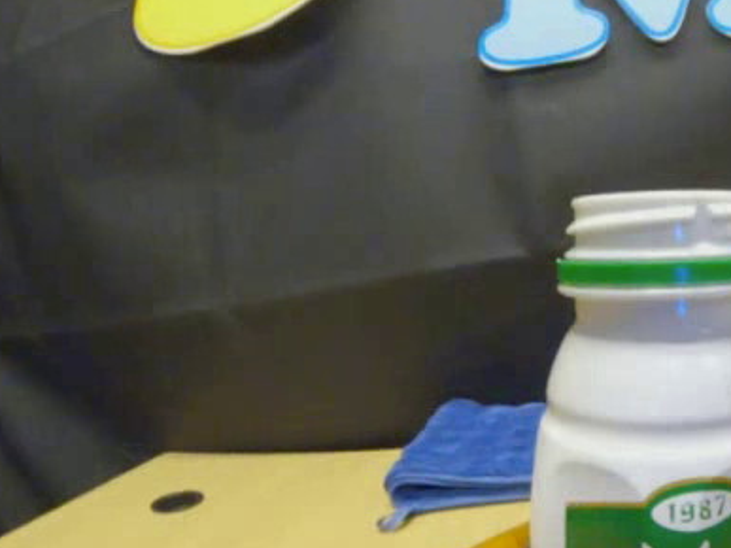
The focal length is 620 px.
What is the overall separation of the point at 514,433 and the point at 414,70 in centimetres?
37.1

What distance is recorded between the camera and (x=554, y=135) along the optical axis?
0.487 metres

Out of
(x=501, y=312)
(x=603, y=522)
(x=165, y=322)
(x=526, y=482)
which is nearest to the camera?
(x=603, y=522)

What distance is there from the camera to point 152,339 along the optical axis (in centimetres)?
67.2

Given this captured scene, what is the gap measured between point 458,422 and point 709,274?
1.533 feet

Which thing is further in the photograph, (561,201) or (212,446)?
(212,446)

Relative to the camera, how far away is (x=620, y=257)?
0.283ft

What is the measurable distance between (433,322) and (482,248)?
8.9cm

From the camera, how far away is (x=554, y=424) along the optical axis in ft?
0.316

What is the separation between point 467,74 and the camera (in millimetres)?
513

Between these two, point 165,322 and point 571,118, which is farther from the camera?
point 165,322

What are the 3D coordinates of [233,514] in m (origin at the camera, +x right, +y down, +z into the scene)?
(-0.141, 0.230, 0.500)

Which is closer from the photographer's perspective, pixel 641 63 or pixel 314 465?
pixel 641 63

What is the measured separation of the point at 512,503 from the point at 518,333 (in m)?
0.181

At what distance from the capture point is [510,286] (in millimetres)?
518

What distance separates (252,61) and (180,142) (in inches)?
4.76

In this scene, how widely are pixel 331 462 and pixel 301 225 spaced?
0.258 metres

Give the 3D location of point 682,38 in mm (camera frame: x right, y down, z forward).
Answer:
(257, -240, 438)

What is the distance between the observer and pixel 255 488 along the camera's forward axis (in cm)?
55.8

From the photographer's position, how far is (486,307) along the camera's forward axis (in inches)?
20.84

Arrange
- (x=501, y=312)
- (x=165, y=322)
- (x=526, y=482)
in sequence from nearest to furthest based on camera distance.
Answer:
(x=526, y=482), (x=501, y=312), (x=165, y=322)

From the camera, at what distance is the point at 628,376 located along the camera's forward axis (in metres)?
0.084

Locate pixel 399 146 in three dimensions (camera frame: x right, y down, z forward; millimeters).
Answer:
(26, -128, 541)
